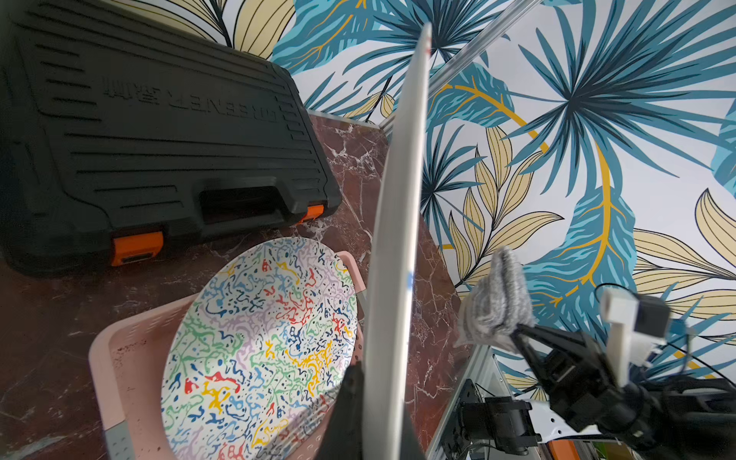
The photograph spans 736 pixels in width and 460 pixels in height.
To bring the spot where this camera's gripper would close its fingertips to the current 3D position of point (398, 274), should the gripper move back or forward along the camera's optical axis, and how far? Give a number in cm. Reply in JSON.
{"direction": "back", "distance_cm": 3.4}

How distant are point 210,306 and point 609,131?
84.0 centimetres

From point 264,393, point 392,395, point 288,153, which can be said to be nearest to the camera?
point 392,395

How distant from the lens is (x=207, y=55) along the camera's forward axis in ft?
1.196

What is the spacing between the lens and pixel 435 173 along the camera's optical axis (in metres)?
0.857

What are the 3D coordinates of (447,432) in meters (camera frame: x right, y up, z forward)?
(0.171, -0.403, 0.545)

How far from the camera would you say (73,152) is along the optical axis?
0.223 metres

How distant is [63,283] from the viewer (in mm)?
243

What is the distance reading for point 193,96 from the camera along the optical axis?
326 mm

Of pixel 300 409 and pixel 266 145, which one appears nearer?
pixel 300 409

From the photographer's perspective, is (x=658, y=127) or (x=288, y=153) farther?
(x=658, y=127)

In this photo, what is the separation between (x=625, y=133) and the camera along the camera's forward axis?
0.581 meters

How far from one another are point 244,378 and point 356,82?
0.637 meters

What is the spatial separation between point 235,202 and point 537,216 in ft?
2.418

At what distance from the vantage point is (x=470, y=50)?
0.727 metres

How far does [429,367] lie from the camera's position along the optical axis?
0.590 meters

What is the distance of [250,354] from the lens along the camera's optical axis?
28.6cm

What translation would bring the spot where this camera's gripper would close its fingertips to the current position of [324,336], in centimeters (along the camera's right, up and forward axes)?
(-6.1, -9.5, 27.8)

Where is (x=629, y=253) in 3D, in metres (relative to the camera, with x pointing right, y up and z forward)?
(0.622, -0.055, 0.610)

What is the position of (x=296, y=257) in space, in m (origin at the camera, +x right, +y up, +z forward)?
(-0.090, -0.033, 0.329)

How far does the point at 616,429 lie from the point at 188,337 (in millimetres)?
445

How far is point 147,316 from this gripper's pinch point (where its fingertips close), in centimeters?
21.8

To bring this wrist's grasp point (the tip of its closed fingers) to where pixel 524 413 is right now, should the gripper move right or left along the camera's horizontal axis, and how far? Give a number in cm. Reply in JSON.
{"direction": "right", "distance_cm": 30.3}

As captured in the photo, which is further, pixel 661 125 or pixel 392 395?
pixel 661 125

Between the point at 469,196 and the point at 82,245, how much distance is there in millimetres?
819

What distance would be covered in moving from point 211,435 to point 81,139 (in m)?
0.286

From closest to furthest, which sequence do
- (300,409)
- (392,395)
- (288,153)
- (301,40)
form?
(392,395) < (300,409) < (288,153) < (301,40)
